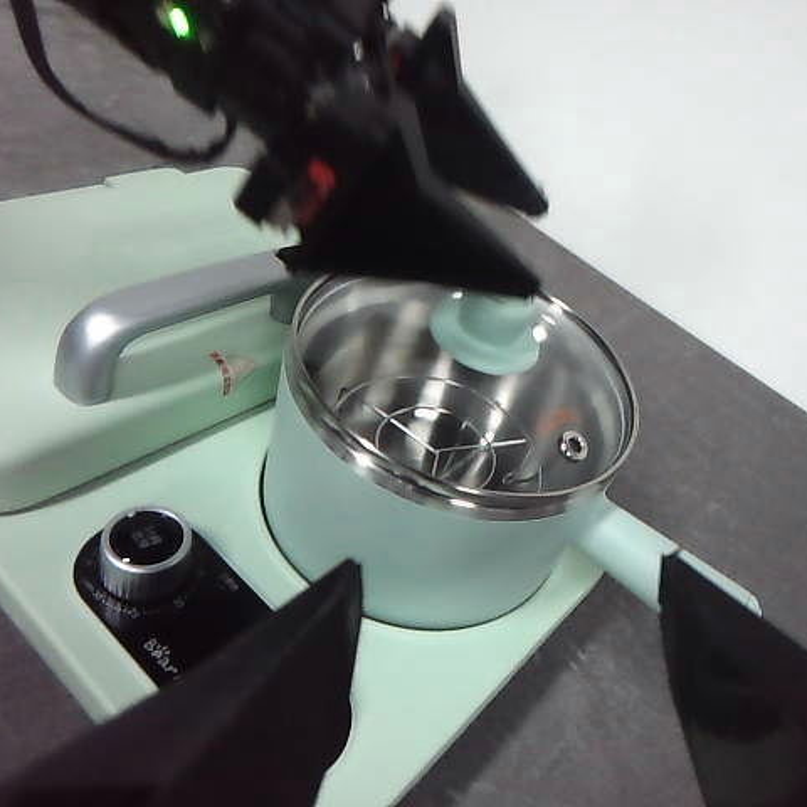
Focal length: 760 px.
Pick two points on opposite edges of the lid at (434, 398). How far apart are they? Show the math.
Physical size ≈ 15.2 cm
Edges: (289, 384), (635, 418)
Size in the image = √((635 − 289)² + (418 − 384)²) = 348 px
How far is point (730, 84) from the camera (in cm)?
64.6
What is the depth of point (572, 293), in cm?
71.8
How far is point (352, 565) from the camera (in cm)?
12.6
